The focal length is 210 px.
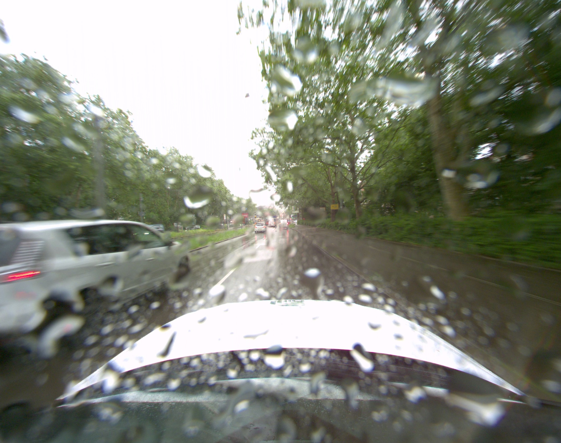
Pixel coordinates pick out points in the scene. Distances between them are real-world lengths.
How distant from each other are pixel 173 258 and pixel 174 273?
1.14 ft

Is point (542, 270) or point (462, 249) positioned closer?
point (542, 270)

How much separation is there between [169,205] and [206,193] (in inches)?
435

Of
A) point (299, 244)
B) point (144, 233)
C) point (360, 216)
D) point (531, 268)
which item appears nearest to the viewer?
point (144, 233)

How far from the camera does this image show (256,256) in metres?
9.24

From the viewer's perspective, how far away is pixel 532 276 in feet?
14.5

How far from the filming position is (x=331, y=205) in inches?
974

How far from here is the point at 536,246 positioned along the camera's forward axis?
5.27 metres

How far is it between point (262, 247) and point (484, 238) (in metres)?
9.80

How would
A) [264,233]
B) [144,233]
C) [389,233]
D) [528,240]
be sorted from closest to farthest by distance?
[144,233], [528,240], [389,233], [264,233]

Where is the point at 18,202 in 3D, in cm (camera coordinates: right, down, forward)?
(-2634, -171, 2077)

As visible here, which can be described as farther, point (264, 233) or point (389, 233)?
point (264, 233)

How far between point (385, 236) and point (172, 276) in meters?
12.3

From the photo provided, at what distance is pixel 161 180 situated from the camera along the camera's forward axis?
152ft

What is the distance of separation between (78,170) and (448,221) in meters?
27.2

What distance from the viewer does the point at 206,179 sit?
212 ft

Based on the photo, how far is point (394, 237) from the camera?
11.9 m

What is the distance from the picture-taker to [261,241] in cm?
3080

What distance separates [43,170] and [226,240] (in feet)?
55.1

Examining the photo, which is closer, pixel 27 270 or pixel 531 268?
pixel 27 270

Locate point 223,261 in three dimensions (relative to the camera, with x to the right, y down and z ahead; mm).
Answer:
(-2452, 1615, 8388)

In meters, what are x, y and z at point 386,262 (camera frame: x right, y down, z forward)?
(3.31, 1.34, 6.80)

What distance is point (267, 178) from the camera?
2446 centimetres
